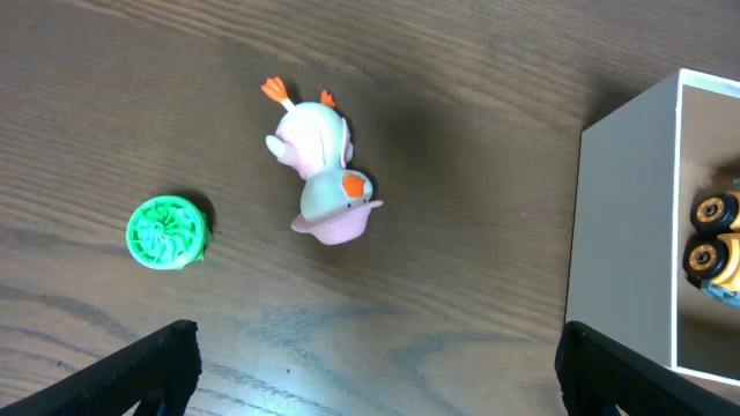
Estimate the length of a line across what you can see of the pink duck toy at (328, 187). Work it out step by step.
Real span ≈ 10.1 cm
Opposite edges: (303, 103), (344, 240)
Span in the image = √((344 - 303)² + (240 - 103)²) = 143 px
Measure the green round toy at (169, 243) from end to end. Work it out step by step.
Real span ≈ 5.3 cm
Opposite edges: (156, 197), (177, 269)
Span in the image = √((177 - 156)² + (269 - 197)²) = 75 px
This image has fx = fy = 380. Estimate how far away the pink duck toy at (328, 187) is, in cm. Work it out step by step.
Distance from the camera = focal length · real span / span in the image = 380 · 10.1 / 143 = 26.8 cm
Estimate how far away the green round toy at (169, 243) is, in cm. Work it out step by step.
Distance from the camera = focal length · real span / span in the image = 380 · 5.3 / 75 = 26.9 cm
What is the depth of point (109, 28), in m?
0.316
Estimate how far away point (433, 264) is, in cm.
29.8
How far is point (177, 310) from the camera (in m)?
0.273
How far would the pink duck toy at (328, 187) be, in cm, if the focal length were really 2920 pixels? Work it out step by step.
Distance from the camera = focal length · real span / span in the image = 2920 · 10.1 / 143 = 206.2 cm
